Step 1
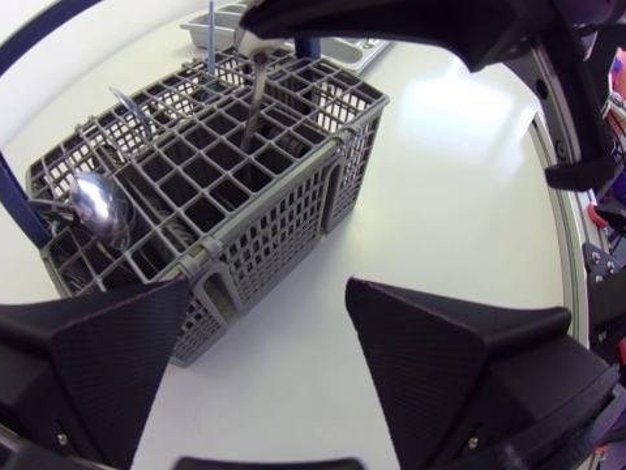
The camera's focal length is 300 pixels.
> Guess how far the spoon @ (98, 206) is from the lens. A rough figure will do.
In this image, the depth of the spoon @ (98, 206) is roughly 0.09 m.
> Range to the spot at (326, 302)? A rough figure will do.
The distance from the camera to the spot at (326, 302) comes out to 0.23 m.
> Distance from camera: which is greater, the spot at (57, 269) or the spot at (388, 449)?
Measured from the camera, the farther of the spot at (57, 269) and the spot at (388, 449) is the spot at (388, 449).
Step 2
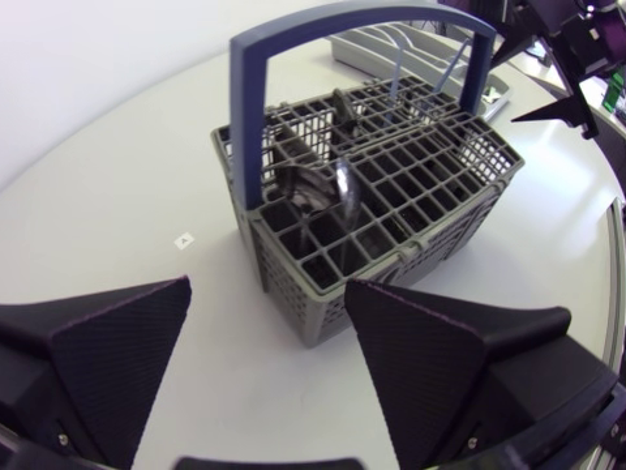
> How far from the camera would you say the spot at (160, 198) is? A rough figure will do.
From the lens, the spot at (160, 198) is about 0.31 m away.
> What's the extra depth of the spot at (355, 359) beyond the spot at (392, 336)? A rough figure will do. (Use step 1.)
The distance from the camera to the spot at (355, 359) exceeds that to the spot at (392, 336) by 0.13 m.
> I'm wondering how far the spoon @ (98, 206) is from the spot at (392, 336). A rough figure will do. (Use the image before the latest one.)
From the spot at (392, 336) to the spoon @ (98, 206) it is 0.11 m.
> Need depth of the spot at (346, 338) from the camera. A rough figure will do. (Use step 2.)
The spot at (346, 338) has a depth from the camera of 0.24 m.
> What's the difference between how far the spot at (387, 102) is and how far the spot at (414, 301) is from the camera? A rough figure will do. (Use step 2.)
The depth gap between the spot at (414, 301) and the farther spot at (387, 102) is 0.16 m.
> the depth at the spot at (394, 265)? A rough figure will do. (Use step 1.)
The estimated depth of the spot at (394, 265) from the camera is 0.25 m.
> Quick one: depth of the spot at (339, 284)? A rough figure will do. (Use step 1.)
Along the camera's viewing axis, the spot at (339, 284) is 0.24 m out.
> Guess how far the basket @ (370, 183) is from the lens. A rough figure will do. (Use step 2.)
The basket @ (370, 183) is at a depth of 0.17 m.
